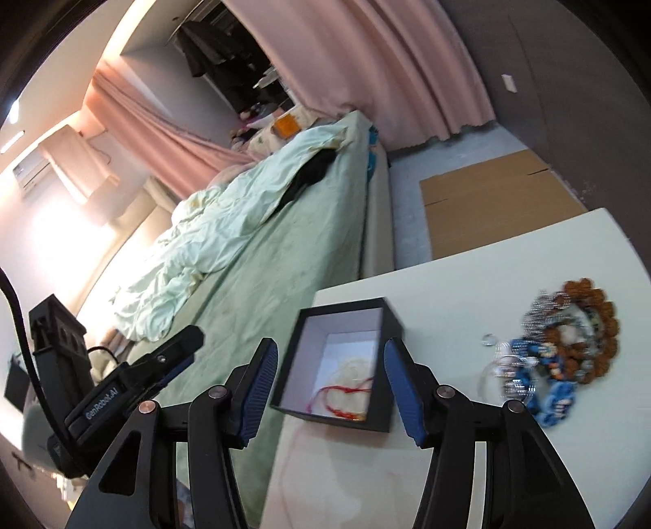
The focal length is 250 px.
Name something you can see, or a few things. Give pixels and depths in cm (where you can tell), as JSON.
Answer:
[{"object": "table", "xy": [468, 285], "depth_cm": 23.6}, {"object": "bed", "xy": [265, 244], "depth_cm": 60.7}, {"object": "bracelet", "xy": [342, 397]}]

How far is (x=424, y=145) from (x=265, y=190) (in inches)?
49.20

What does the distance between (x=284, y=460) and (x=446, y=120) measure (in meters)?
1.65

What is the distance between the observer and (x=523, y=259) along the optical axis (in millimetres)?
208

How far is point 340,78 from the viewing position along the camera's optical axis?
1.06 meters

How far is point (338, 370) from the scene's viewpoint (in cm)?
25.7

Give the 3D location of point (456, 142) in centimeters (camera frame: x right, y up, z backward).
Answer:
(77.9, 84.1, -122.3)

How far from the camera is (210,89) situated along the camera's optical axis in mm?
1743

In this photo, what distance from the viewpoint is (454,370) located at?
193 mm

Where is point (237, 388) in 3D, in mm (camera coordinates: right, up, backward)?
(-32, -38, -78)

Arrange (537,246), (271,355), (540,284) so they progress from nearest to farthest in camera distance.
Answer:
1. (271,355)
2. (540,284)
3. (537,246)

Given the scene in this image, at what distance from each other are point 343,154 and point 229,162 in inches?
49.87

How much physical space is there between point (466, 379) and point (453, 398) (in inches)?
5.73

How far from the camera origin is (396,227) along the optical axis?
3.498 ft

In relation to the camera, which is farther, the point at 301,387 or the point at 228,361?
the point at 228,361

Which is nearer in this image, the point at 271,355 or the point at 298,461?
the point at 271,355

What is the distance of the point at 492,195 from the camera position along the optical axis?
0.83 metres

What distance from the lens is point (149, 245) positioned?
1.76m
